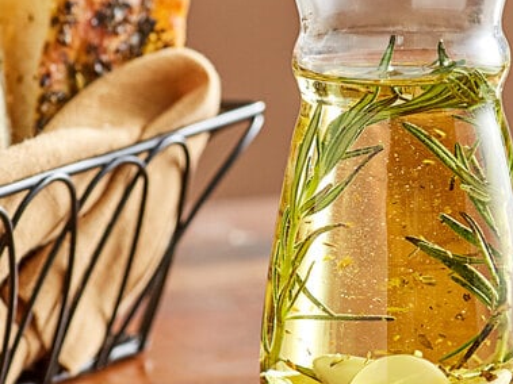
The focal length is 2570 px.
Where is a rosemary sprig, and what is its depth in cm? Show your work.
Position in the image: (328, 187)
Opposite edges: (263, 365), (447, 54)
Span in pixels = sqrt((447 - 263)^2 + (365 - 54)^2) = 361 px
Real span: about 8.0 cm
Distance = focal length * real span / span in pixels = 2570 * 8.0 / 361 = 57.0 cm
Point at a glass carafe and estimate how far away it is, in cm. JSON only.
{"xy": [404, 221], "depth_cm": 56.3}
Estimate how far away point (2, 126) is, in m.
0.671
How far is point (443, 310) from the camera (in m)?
0.562
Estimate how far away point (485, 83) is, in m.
0.574
